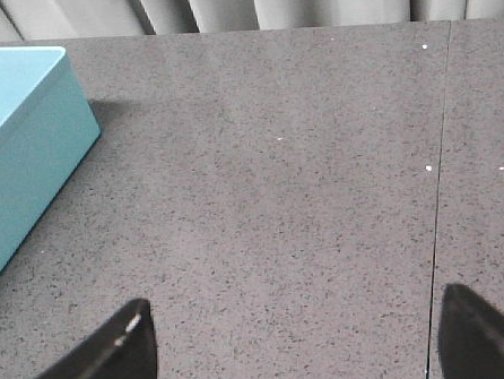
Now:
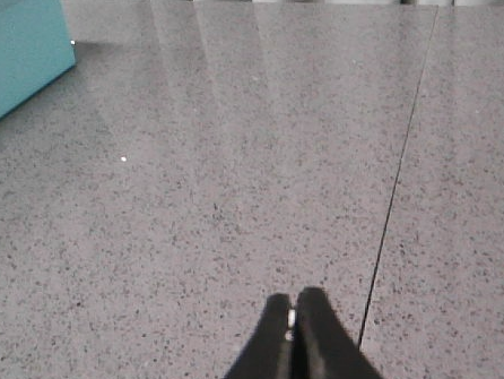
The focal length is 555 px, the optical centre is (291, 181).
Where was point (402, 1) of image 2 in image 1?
[413, 18]
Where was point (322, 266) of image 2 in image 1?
[377, 376]
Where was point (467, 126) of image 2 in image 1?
[494, 188]
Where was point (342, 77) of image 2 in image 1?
[365, 130]
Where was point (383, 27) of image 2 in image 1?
[397, 57]
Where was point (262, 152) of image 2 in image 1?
[300, 236]
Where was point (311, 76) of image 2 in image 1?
[333, 130]
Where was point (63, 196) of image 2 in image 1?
hidden
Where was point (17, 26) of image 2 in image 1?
[44, 124]
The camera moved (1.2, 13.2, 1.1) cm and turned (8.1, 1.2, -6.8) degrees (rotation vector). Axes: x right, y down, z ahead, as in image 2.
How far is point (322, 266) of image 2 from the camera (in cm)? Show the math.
Same point in image 1: (377, 376)
Lens distortion: small
Corrected for the turn = (377, 376) rotated by (-8.1, -1.2, 6.8) degrees = (340, 478)
Shift in y = 478 - 266 = 212 px
Pixels from centre = 478 - 181 = 297 px
Depth = (focal length * move down - pixels from centre * move ahead) / shift = (555 * 13.2 - 297 * 1.1) / 212 = (7326 - 326.7) / 212 = 6999.3 / 212 = 33.0 cm
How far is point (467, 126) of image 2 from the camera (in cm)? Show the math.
Same point in image 1: (494, 188)
Lens distortion: small
Corrected for the turn = (494, 188) rotated by (-8.1, -1.2, 6.8) degrees = (477, 290)
Shift in y = 290 - 126 = 164 px
Pixels from centre = 290 - 181 = 109 px
Depth = (focal length * move down - pixels from centre * move ahead) / shift = (555 * 13.2 - 109 * 1.1) / 164 = (7326 - 119.9) / 164 = 7206.1 / 164 = 43.9 cm
